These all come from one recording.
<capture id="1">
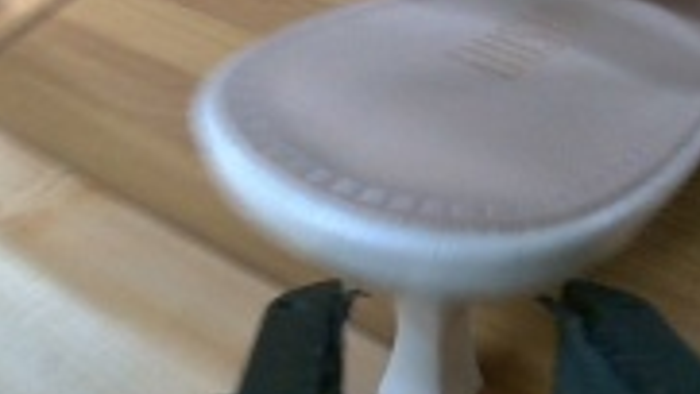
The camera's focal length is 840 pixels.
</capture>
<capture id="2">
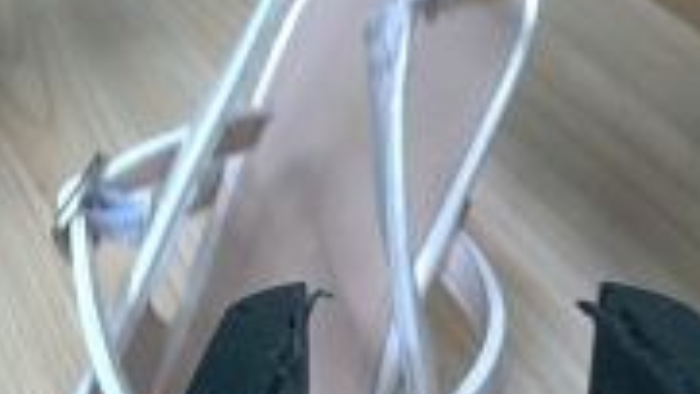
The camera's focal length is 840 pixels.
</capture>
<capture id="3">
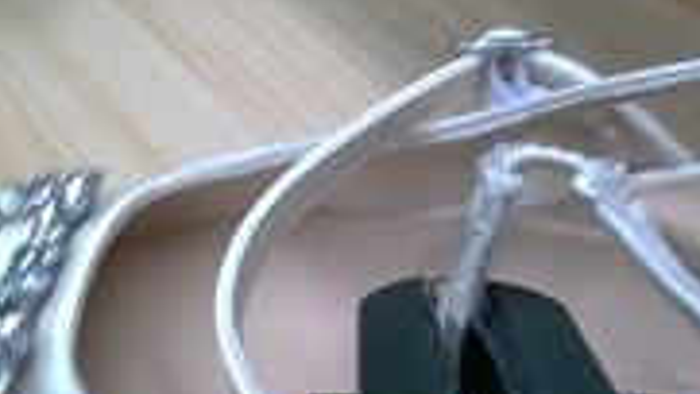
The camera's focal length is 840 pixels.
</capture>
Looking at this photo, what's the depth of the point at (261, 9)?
approximately 28.1 centimeters

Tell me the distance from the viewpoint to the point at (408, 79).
approximately 24.9 centimeters

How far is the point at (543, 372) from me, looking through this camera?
approximately 8.4 centimeters

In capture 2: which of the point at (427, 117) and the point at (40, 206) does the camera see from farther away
the point at (40, 206)

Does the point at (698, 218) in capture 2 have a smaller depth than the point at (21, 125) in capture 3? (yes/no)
yes

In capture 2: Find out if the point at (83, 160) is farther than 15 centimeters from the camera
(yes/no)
yes

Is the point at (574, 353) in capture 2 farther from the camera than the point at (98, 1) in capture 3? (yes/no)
no

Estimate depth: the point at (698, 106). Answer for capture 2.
approximately 23.5 centimeters

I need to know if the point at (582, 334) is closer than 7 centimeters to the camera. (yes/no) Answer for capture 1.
no

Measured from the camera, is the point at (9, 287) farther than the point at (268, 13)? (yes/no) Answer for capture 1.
no

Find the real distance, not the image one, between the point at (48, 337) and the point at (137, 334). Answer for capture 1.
approximately 1.9 centimeters

